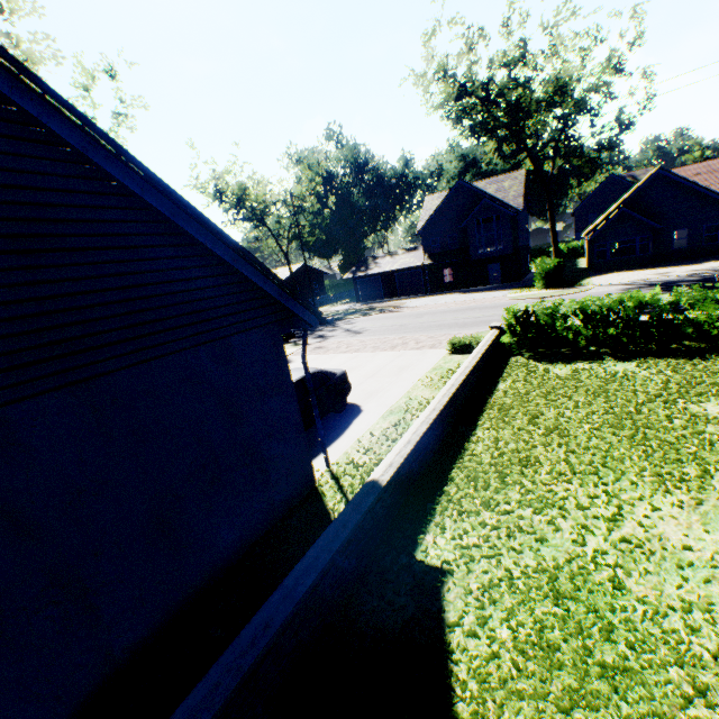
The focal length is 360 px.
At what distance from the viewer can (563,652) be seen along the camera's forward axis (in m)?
3.69

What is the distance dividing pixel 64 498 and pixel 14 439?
32.2 inches

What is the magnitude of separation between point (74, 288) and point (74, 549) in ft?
9.57

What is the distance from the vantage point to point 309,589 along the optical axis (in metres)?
4.16

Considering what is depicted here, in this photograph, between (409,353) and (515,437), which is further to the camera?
(409,353)

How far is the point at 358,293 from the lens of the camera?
4734 centimetres

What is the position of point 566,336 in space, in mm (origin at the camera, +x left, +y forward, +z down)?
(-7581, 13148, -842)

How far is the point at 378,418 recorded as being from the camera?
33.7 feet

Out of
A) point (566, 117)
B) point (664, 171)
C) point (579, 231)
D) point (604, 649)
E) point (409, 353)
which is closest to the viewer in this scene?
point (604, 649)

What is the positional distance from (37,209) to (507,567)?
693cm

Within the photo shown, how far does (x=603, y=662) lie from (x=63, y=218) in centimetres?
729

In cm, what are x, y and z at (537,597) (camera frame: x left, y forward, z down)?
(-212, 429, 283)

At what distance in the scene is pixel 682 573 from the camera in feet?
13.7

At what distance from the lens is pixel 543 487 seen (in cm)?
623

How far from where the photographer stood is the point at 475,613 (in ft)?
13.9

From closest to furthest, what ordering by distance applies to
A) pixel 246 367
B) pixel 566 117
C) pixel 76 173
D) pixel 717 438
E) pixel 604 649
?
pixel 604 649
pixel 76 173
pixel 246 367
pixel 717 438
pixel 566 117

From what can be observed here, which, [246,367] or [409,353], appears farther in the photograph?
[409,353]

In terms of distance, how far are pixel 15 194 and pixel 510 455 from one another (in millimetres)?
8322

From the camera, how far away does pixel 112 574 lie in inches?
169

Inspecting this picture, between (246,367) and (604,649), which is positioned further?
(246,367)

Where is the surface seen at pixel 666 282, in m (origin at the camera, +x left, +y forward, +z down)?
(-18.75, 21.94, -4.70)

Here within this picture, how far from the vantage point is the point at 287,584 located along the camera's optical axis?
414 centimetres

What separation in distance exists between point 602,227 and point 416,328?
22.1 metres
